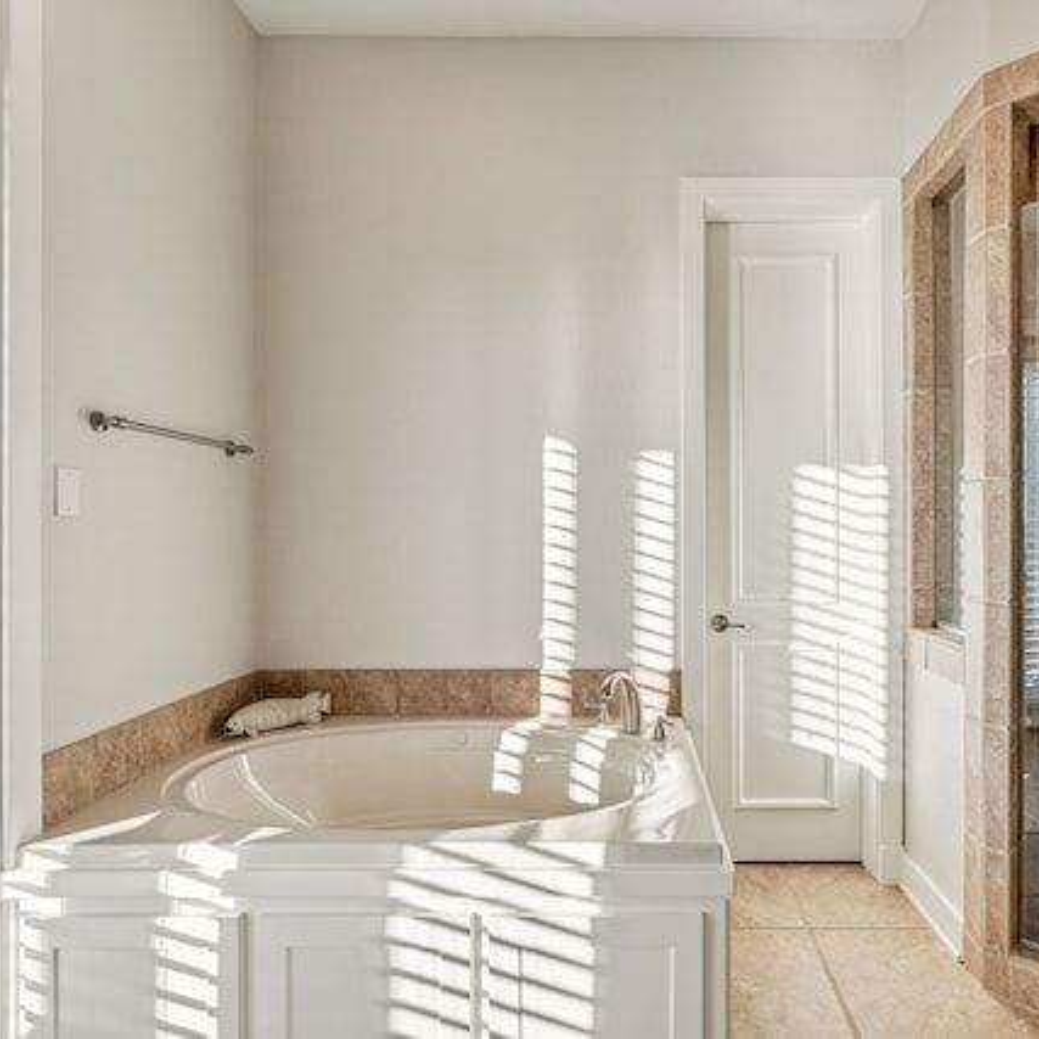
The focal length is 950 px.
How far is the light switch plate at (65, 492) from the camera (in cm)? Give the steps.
Edges: (67, 466), (66, 518)
Actual size ~ 9.9 cm
Apparent size = sqrt((67 - 66)**2 + (518 - 466)**2) = 52 px
Distance from the camera = focal length * actual size / apparent size = 950 * 9.9 / 52 = 180.9 cm
